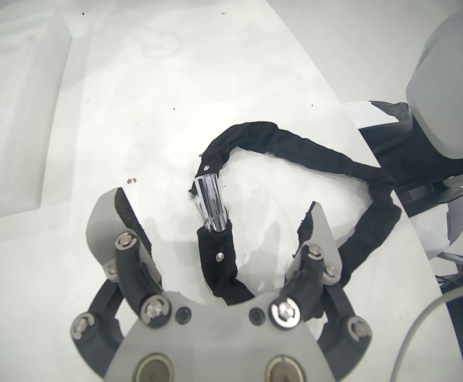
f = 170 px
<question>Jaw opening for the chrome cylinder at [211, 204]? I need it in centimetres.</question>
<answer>1.8 centimetres</answer>
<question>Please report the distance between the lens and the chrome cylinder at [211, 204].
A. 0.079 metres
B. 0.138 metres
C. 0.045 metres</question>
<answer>B.</answer>
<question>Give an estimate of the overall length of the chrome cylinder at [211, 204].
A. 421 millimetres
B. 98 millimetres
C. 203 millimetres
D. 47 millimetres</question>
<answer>D.</answer>
